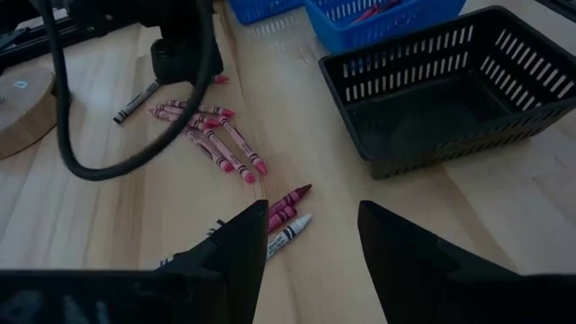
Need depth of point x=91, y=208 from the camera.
The distance between the lens and point x=91, y=208 is 27.3 cm.
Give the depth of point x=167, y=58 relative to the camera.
The z-distance from the camera to point x=167, y=58 is 23.0 cm.
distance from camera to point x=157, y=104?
The distance from the camera to point x=157, y=104 is 33.4 cm.
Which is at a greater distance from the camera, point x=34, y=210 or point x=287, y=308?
Of point x=34, y=210 and point x=287, y=308, the more distant from the viewpoint is point x=34, y=210.
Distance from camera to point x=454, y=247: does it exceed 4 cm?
yep
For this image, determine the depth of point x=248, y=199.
Seen from the camera, point x=248, y=199 lies at a depth of 24.2 cm.
